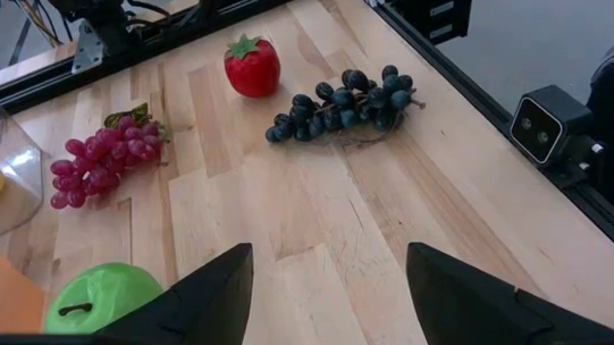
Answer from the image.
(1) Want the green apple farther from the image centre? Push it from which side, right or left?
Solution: right
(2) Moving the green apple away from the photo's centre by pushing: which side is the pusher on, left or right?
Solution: right
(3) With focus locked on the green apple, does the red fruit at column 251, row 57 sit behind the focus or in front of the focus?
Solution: behind the focus
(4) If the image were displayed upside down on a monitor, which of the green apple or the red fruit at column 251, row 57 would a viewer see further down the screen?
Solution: the red fruit
